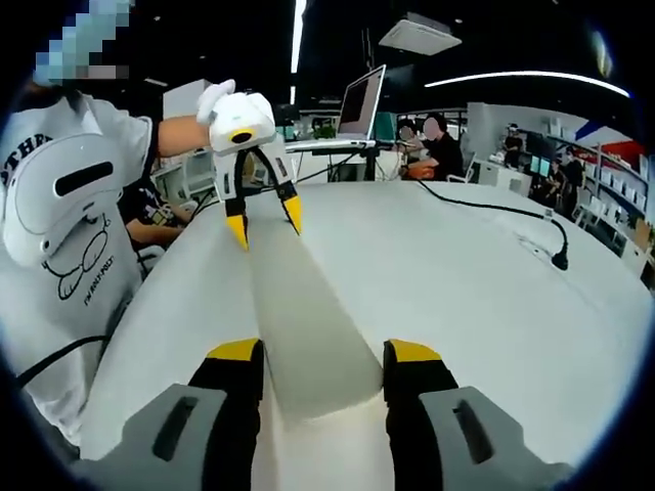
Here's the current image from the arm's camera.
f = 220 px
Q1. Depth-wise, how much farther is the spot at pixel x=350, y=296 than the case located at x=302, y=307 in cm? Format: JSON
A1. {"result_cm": 4.6}

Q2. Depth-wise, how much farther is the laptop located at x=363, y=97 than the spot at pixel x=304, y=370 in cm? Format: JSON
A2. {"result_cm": 46.7}

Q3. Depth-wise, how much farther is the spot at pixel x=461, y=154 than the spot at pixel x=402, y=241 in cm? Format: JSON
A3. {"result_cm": 159.6}

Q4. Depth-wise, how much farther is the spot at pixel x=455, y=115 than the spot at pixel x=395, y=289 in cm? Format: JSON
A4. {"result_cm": 399.3}

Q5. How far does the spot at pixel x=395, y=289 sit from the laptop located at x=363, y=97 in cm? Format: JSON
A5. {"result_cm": 63.6}

